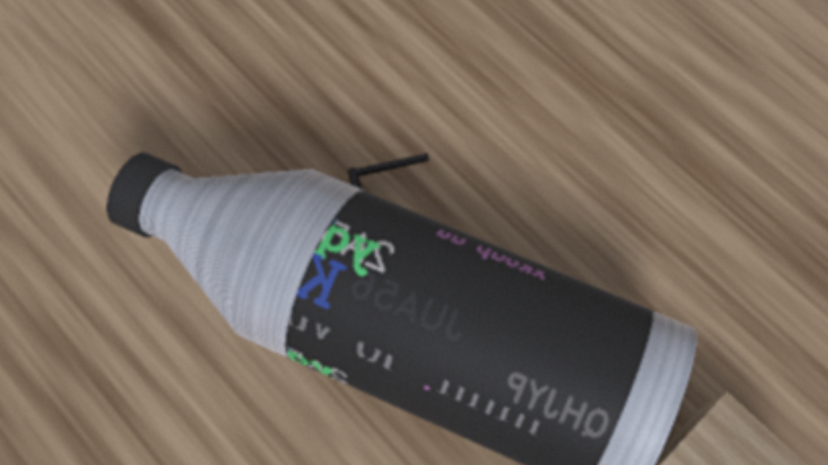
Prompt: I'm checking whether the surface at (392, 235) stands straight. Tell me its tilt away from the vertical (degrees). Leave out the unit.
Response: 66

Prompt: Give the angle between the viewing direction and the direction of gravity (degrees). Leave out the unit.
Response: 22

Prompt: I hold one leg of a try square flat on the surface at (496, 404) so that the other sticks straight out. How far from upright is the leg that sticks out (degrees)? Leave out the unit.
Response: 45

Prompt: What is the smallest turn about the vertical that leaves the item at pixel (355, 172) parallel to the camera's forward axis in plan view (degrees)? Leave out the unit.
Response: 81

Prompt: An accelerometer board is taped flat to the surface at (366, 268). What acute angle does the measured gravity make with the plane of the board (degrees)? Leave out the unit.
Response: 87

